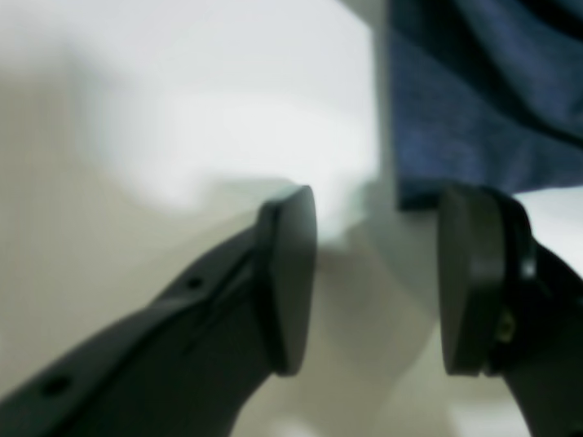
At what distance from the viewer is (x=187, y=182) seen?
0.126 m

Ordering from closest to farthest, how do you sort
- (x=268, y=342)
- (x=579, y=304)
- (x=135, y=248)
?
(x=579, y=304) < (x=268, y=342) < (x=135, y=248)

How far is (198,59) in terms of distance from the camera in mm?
126

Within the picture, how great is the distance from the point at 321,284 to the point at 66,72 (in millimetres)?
88

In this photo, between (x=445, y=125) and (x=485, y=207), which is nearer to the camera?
(x=485, y=207)

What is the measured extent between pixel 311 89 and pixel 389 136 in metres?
0.024

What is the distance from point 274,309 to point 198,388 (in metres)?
0.019

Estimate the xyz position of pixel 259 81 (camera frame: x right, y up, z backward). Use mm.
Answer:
(-7, 36, -123)

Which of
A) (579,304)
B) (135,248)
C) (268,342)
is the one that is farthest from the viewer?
(135,248)

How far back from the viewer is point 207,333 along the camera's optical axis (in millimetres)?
77

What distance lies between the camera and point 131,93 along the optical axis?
0.130m

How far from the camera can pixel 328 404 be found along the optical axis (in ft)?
0.386

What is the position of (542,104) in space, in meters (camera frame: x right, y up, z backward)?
(0.063, 0.029, -0.103)

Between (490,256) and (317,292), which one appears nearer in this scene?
(490,256)

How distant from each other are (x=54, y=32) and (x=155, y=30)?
0.027 metres

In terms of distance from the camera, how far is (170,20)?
128 mm

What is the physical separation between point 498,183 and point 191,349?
8.3cm

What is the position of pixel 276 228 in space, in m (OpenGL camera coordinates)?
(-0.003, -0.002, -0.089)

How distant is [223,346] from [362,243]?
0.049 metres

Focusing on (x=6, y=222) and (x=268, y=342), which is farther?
(x=6, y=222)

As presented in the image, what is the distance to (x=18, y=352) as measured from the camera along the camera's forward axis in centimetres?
13.6

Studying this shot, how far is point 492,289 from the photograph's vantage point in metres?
0.073

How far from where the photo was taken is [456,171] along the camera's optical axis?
111 millimetres
